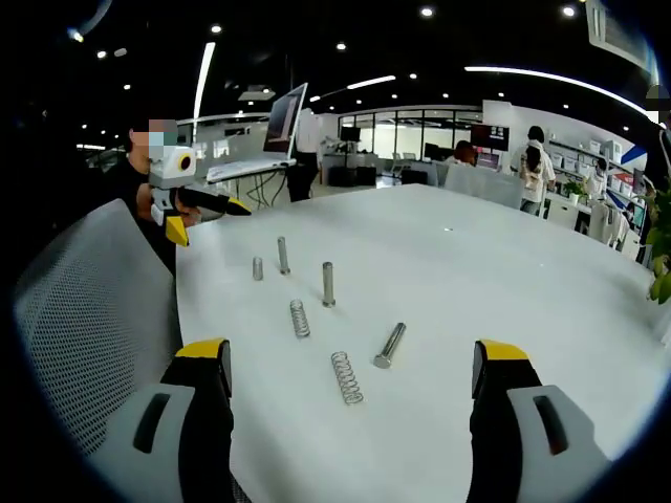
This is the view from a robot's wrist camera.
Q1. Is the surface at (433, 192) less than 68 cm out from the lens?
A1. No

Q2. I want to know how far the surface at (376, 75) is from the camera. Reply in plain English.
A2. Around 373.2 cm.

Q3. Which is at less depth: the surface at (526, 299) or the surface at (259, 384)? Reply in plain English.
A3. The surface at (259, 384) is the nearer one.

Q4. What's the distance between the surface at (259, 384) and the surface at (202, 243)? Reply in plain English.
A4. approx 40.5 cm

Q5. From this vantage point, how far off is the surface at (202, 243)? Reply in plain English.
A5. It's roughly 44.8 cm from the lens.

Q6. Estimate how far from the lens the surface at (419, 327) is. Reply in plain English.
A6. The camera is 23.0 cm from the surface at (419, 327).

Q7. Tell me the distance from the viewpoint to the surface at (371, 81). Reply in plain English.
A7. About 393.0 cm.

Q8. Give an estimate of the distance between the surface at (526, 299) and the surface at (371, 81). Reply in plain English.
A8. approx 529.1 cm

